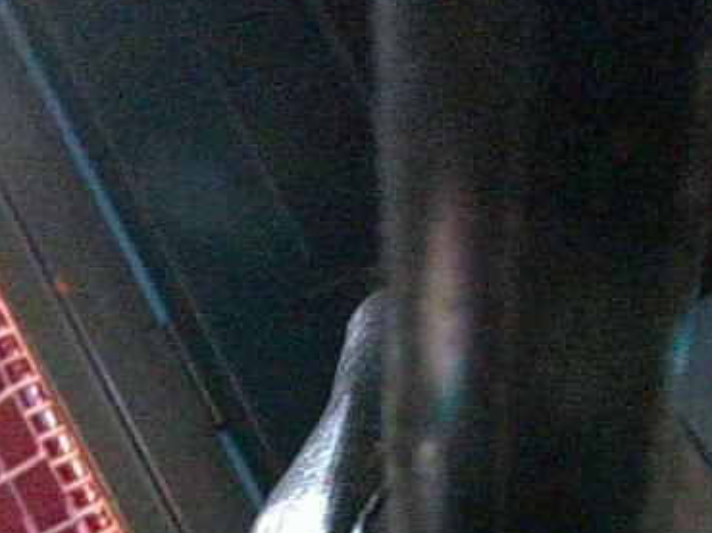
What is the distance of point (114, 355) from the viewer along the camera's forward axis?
0.60m

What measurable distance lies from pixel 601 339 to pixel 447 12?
0.02 meters

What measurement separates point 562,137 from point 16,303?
1.885 ft

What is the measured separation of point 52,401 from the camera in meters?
0.56

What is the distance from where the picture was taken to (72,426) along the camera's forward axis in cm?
55.3

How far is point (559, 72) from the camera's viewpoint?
0.164 ft

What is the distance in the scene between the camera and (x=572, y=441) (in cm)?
5.3

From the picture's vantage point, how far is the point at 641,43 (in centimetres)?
4.9

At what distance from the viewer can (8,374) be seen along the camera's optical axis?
1.844 feet

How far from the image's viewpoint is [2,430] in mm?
570

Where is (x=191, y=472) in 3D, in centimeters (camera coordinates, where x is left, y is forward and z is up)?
(12.3, 59.5, -15.5)

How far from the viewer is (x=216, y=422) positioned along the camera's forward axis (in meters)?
0.63

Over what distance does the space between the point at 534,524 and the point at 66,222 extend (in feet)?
2.03

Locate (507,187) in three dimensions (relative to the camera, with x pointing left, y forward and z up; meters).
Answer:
(-0.010, 0.052, 0.005)

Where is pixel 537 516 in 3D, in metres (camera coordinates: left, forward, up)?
(-0.013, 0.054, -0.018)

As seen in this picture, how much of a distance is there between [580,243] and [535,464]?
0.02 metres
